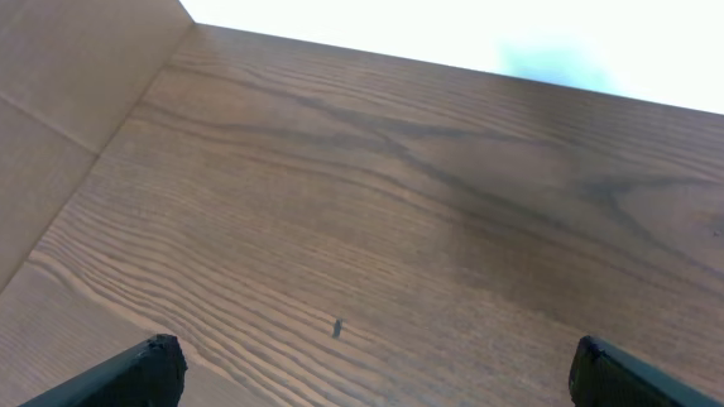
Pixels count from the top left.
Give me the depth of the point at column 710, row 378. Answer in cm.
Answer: The point at column 710, row 378 has a depth from the camera of 25.9 centimeters.
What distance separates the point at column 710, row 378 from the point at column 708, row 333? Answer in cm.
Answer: A straight line from the point at column 710, row 378 to the point at column 708, row 333 would be 3.0 centimeters long.
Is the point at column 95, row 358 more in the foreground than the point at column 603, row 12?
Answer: nope
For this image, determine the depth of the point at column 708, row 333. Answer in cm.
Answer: The point at column 708, row 333 lies at roughly 27.0 centimeters from the camera.
